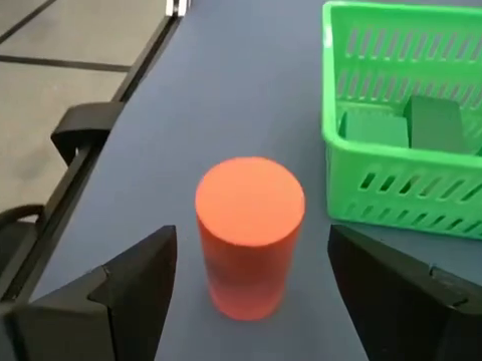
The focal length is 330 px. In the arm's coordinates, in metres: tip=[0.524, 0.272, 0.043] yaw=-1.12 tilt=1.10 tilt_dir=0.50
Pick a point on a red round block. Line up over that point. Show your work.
Red round block: at (251, 233)
Going straight down, the gripper lands at: (251, 238)
Gap right in the picture ≈ -0.001 m
Gap up in the picture ≈ -0.015 m
Picture right, in the arm's axes = (cos(yaw), sin(yaw)) = (cos(-1.12), sin(-1.12)) = (0.436, -0.900)
Picture up, in the arm's axes = (-sin(yaw), cos(yaw)) = (0.900, 0.436)
Move = gap right × picture right + gap up × picture up = -0.001 × (0.436, -0.900) + (-0.015) × (0.900, 0.436) = (-0.014, -0.006) m
Target = tip + move = (0.524, 0.272) + (-0.014, -0.006) = (0.510, 0.266) m
Distance to move = √((-0.014)² + (-0.006)²) = 0.015 m
Lined up before moving (within 0.02 m)? 0.015 < 0.02, so yes
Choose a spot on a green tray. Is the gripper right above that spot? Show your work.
Green tray: at (441, 167)
Going straight down, the gripper lands at: (251, 238)
Gap right in the picture ≈ 0.060 m
Gap up in the picture ≈ 0.012 m
Picture right, in the arm's axes = (cos(yaw), sin(yaw)) = (cos(-1.12), sin(-1.12)) = (0.436, -0.900)
Picture up, in the arm's axes = (-sin(yaw), cos(yaw)) = (0.900, 0.436)
Move = gap right × picture right + gap up × picture up = 0.060 × (0.436, -0.900) + 0.012 × (0.900, 0.436) = (0.037, -0.049) m
Target = tip + move = (0.524, 0.272) + (0.037, -0.049) = (0.561, 0.223) m
Distance to move = √(0.037² + (-0.049)²) = 0.061 m
Lined up (within 0.02 m)? 0.061 ≥ 0.02, so no
